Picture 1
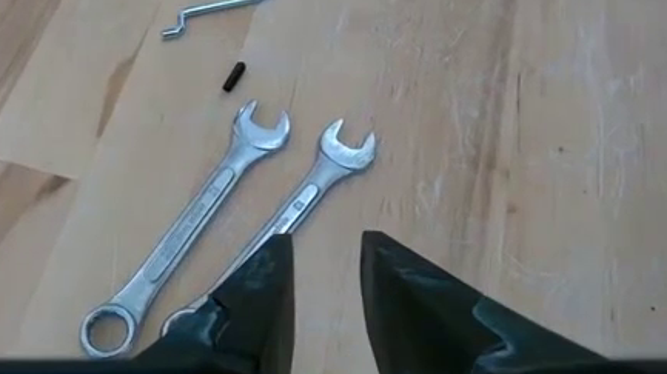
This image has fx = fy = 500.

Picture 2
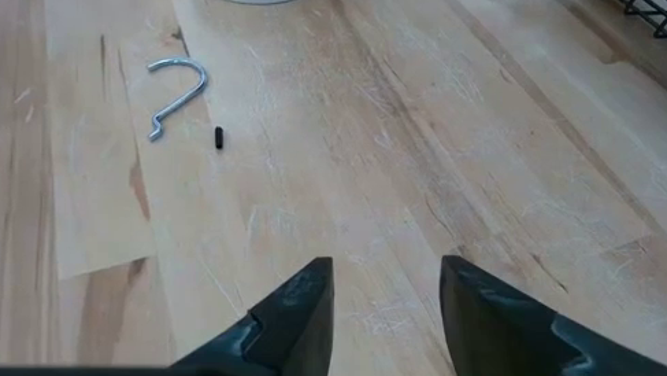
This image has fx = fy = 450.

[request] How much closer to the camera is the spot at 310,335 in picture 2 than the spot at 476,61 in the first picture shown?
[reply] 18.0 cm
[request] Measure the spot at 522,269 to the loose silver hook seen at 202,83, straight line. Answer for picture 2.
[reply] Roughly 22.6 cm
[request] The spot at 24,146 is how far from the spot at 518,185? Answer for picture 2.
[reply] Roughly 28.5 cm
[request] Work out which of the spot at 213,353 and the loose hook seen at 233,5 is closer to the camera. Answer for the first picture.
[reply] The spot at 213,353
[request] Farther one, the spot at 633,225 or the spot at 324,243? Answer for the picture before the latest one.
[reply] The spot at 633,225
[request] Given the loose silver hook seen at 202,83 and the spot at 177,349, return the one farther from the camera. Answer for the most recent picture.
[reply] The loose silver hook seen at 202,83
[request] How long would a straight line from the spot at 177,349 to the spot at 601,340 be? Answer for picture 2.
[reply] Roughly 17.3 cm
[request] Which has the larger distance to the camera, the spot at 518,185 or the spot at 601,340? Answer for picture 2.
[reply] The spot at 518,185
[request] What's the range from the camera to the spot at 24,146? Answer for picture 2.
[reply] Roughly 25.2 cm
